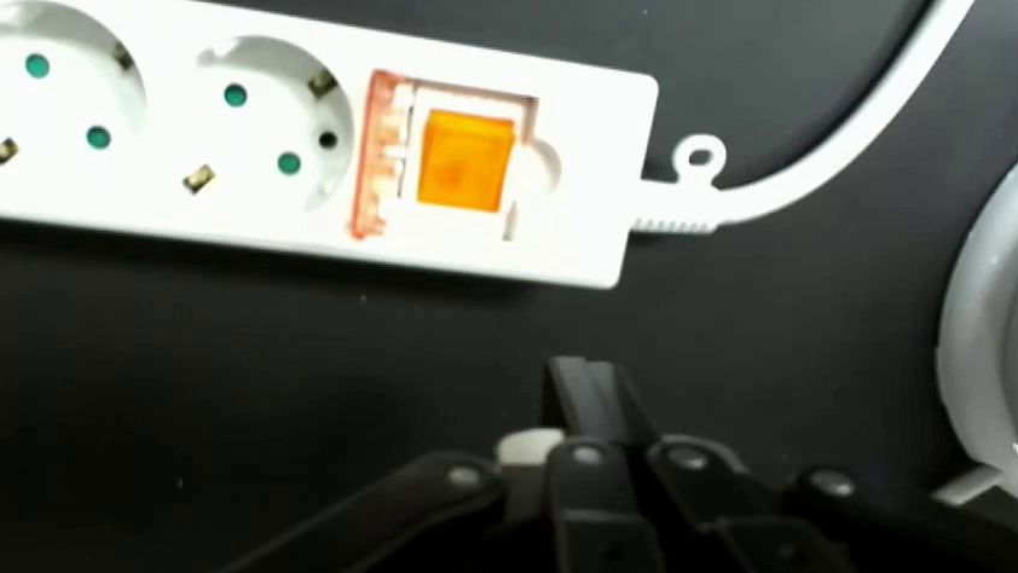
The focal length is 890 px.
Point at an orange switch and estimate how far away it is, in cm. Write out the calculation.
Position in the image: (469, 142)
Opposite edges: (459, 207), (472, 116)
Span in the image = sqrt((472 - 459)**2 + (207 - 116)**2) = 92 px
Real span ~ 2.0 cm
Distance = focal length * real span / span in the image = 890 * 2.0 / 92 = 19.3 cm
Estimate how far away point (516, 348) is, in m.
0.248
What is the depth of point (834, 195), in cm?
24.9
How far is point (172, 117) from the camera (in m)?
0.196
